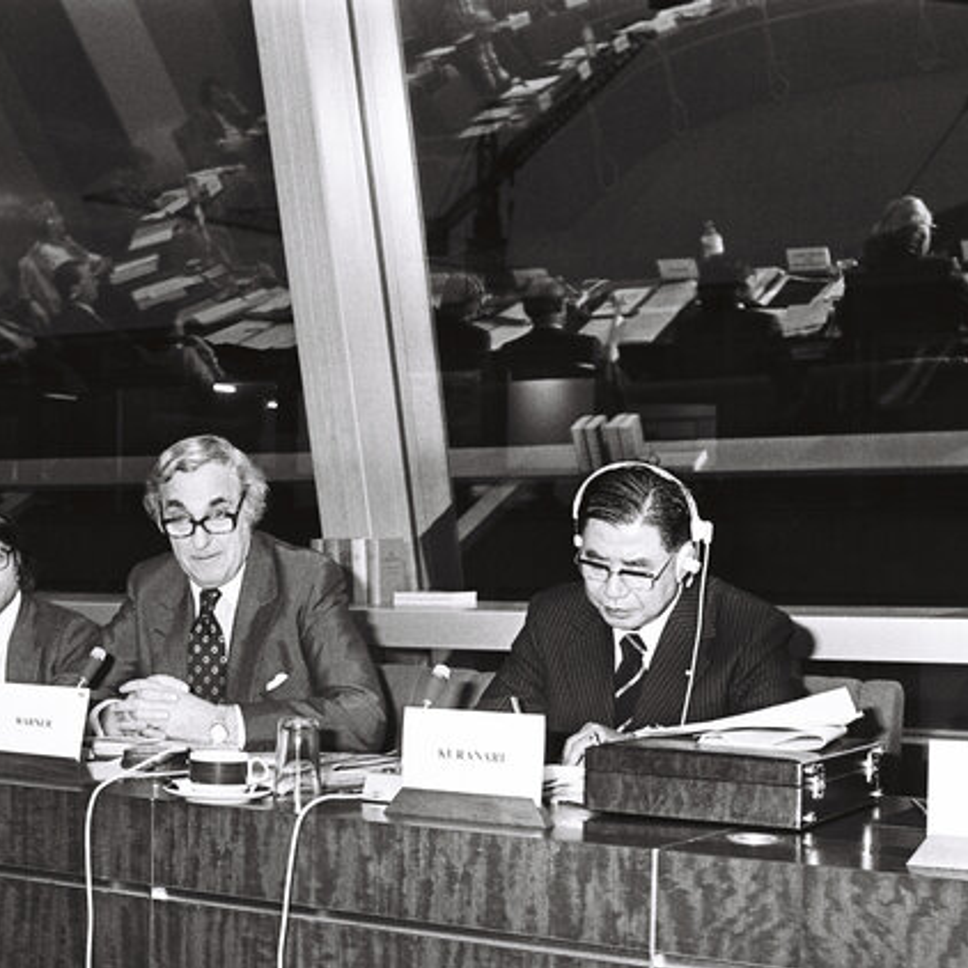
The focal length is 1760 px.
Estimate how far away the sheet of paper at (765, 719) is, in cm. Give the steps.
Edge pixels: (629, 737), (849, 689)
True size: about 28.6 cm
Size in the image = sqrt((849 - 629)^2 + (737 - 689)^2) = 225 px
Distance = focal length * true size / size in the image = 1760 * 28.6 / 225 = 223.7 cm
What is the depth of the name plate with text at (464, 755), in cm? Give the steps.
Edge pixels: (399, 748), (545, 759)
True size: about 17.5 cm
Size in the image = sqrt((545 - 399)^2 + (759 - 748)^2) = 146 px
Distance = focal length * true size / size in the image = 1760 * 17.5 / 146 = 211.0 cm
